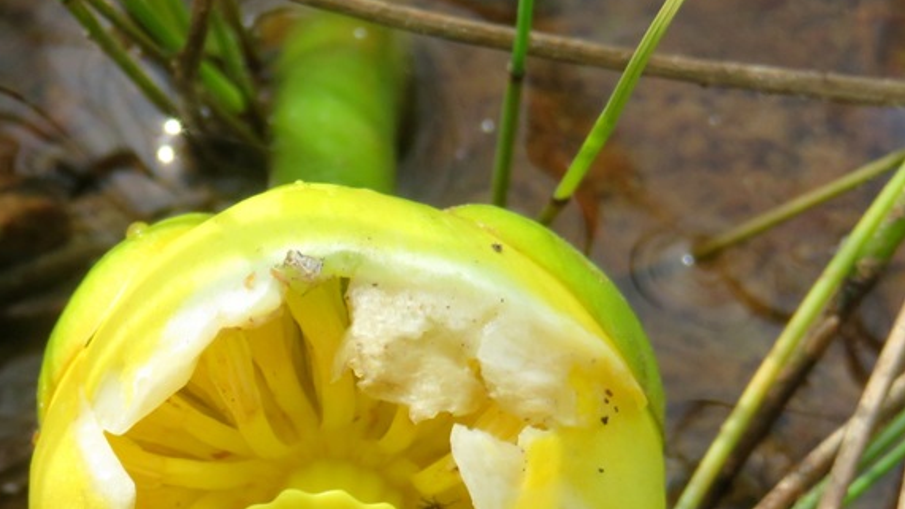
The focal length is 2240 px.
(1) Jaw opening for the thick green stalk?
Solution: Somewhere near 0.9 cm.
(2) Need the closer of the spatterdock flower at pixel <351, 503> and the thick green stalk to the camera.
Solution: That would be the spatterdock flower.
